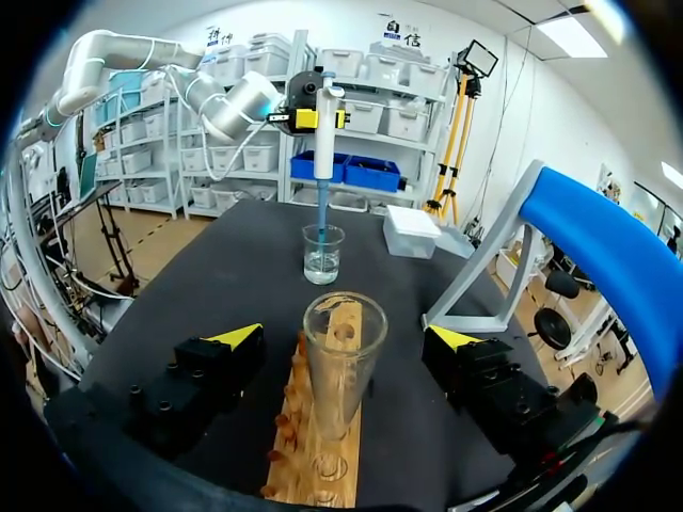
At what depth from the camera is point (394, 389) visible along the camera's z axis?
8.84 inches

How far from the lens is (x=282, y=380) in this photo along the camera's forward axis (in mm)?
220

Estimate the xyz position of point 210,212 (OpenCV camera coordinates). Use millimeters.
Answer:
(-1365, -371, 1961)

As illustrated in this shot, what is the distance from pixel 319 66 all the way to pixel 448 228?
1758 millimetres

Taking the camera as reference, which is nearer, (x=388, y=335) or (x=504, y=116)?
(x=388, y=335)

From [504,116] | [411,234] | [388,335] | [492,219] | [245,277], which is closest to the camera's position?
[388,335]

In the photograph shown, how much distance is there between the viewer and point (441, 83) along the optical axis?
1.23 m

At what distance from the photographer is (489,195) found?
218.1 centimetres

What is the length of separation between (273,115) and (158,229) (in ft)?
7.80

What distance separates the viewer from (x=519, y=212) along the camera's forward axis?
0.20 metres

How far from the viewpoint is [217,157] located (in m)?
1.67

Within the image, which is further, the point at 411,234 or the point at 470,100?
the point at 470,100

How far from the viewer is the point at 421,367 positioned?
253 millimetres

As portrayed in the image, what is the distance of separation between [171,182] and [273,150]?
4.143 ft

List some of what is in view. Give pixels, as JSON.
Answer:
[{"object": "test tube", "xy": [345, 357]}]

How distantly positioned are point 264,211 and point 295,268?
0.869ft

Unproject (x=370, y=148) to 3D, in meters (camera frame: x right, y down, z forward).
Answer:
(0.244, -0.992, 2.056)

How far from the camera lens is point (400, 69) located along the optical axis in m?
1.24
